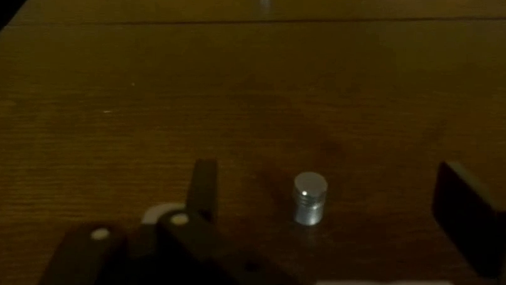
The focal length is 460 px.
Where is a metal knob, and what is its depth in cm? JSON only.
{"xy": [308, 199], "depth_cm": 16.5}
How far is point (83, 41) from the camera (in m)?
0.28
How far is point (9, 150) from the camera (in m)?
0.20
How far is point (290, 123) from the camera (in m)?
0.22
